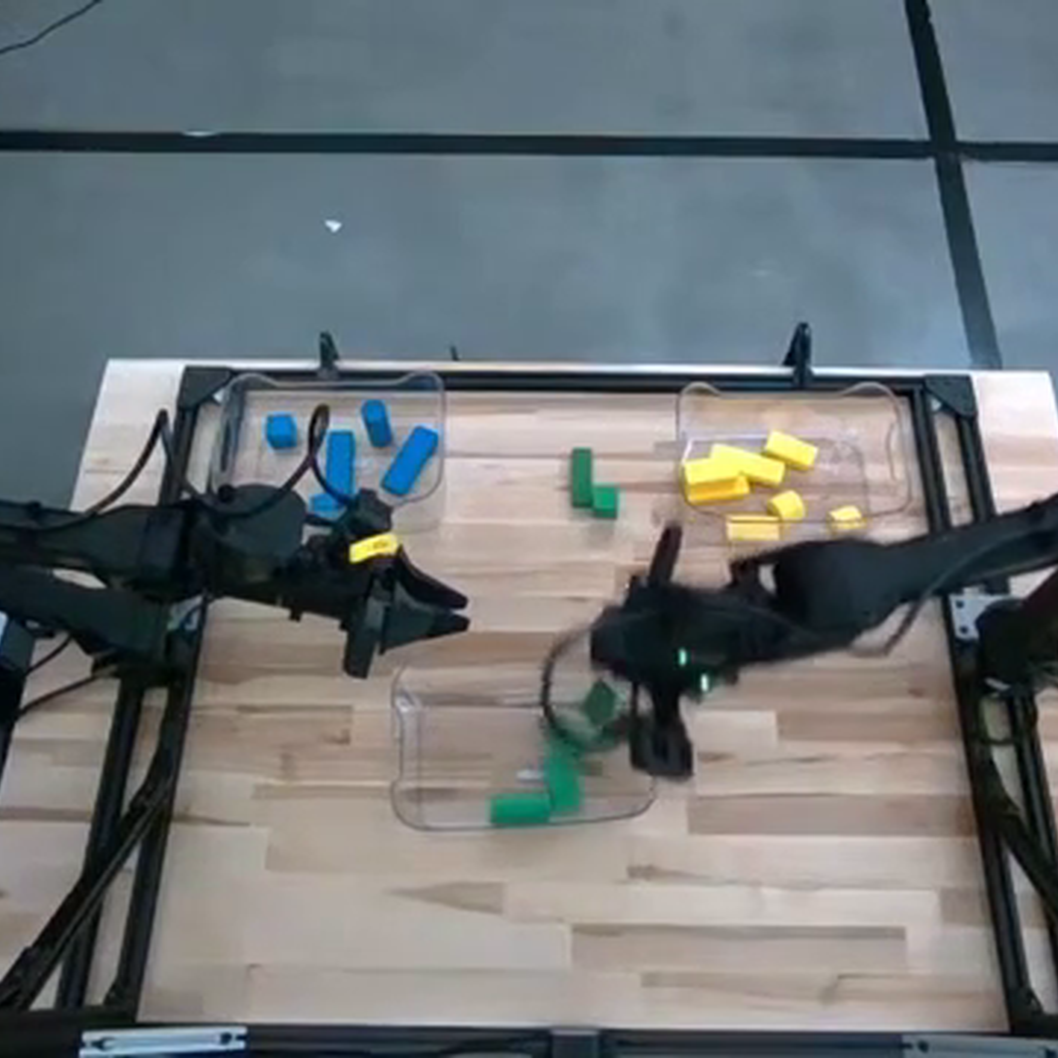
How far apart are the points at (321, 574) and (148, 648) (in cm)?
27.2
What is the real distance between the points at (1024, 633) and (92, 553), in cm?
81.4
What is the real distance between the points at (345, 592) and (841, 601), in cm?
38.9
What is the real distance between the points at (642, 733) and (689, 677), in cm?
5.7
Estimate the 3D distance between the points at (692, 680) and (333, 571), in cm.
29.9
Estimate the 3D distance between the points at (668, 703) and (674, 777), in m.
0.06
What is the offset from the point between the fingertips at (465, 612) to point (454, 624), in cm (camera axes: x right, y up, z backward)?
-0.8, -0.8, 2.2
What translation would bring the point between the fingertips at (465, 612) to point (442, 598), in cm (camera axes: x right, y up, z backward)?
-2.2, 1.2, -0.9
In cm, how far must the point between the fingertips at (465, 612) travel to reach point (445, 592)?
2.7
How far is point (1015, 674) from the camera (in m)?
0.91
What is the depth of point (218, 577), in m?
0.75
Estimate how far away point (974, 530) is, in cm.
65.1
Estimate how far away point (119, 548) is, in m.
0.72
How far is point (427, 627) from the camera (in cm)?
78.8
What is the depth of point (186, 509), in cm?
75.7
